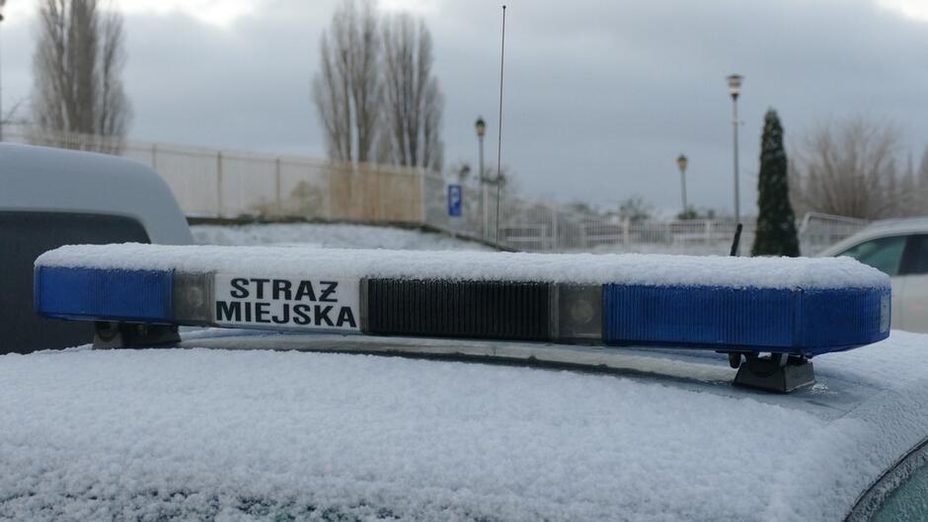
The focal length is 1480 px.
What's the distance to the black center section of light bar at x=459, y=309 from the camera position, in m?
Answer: 1.983 m
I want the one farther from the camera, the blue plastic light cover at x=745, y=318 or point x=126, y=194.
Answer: point x=126, y=194
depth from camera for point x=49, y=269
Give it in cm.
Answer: 205.2 cm
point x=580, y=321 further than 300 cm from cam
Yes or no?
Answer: no
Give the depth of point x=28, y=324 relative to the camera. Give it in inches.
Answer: 87.1 in
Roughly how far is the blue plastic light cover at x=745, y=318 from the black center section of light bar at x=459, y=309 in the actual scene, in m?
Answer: 0.378 m
